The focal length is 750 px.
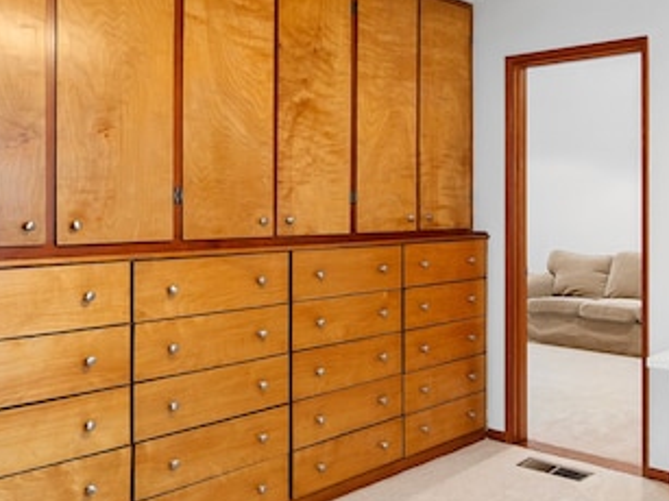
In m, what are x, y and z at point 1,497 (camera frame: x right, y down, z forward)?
(-0.99, 0.75, 2.53)

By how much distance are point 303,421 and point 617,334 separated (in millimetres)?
3588

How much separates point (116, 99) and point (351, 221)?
1244mm

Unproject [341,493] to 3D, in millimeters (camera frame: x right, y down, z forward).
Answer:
(48, 1090, 3492)

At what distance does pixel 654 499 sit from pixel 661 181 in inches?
57.8

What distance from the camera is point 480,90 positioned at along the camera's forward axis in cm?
418

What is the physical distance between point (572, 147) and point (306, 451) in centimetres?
484

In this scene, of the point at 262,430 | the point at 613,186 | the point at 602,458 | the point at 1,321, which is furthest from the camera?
the point at 613,186

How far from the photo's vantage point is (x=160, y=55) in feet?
9.55

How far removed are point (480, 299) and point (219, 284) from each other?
68.6 inches

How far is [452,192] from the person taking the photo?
13.6 feet

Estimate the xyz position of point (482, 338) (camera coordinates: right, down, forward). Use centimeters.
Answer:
(85, 50, 423)

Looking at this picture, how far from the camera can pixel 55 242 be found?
8.95 ft

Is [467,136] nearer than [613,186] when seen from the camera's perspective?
Yes

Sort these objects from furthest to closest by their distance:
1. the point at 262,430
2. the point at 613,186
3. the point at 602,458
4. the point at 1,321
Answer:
the point at 613,186 > the point at 602,458 > the point at 262,430 > the point at 1,321

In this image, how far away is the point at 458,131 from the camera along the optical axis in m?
4.15

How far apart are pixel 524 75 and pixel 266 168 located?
5.59 ft

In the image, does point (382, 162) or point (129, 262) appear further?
point (382, 162)

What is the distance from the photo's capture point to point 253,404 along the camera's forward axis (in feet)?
10.3

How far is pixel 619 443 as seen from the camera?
158 inches

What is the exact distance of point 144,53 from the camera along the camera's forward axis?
2.87 m

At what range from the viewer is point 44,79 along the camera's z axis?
8.71ft

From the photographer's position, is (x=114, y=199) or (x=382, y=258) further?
(x=382, y=258)
